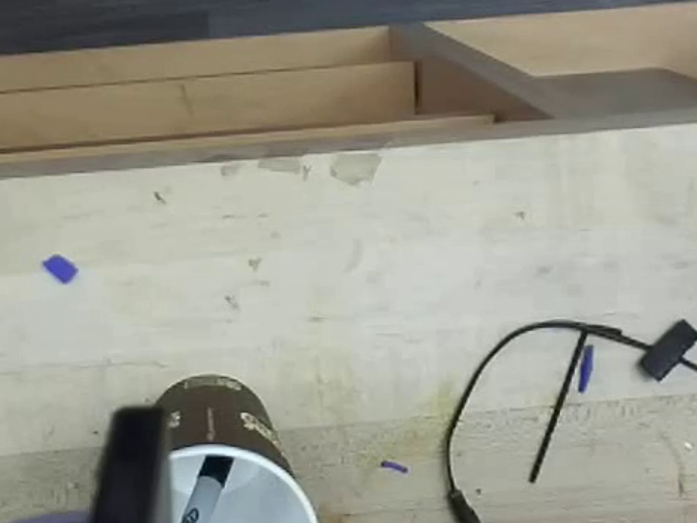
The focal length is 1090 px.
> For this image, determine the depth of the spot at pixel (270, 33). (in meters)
1.388 m
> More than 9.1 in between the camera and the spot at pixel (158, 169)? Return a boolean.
true
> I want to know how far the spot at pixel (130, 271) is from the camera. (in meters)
0.503 m
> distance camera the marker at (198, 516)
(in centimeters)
46.2 cm
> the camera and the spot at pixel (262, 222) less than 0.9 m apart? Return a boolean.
true
